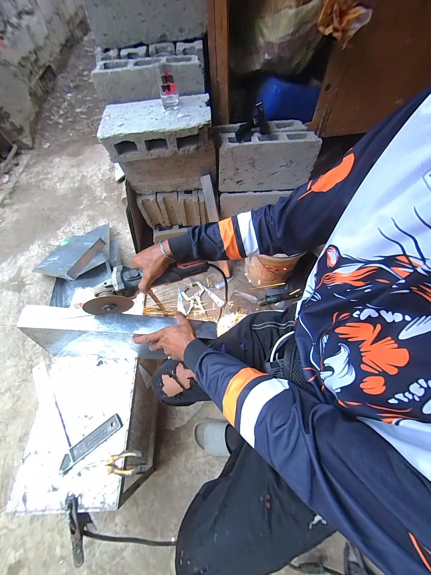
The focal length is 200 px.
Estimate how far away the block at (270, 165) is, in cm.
87.3
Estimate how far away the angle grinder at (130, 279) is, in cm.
48.2
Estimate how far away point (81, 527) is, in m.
0.51
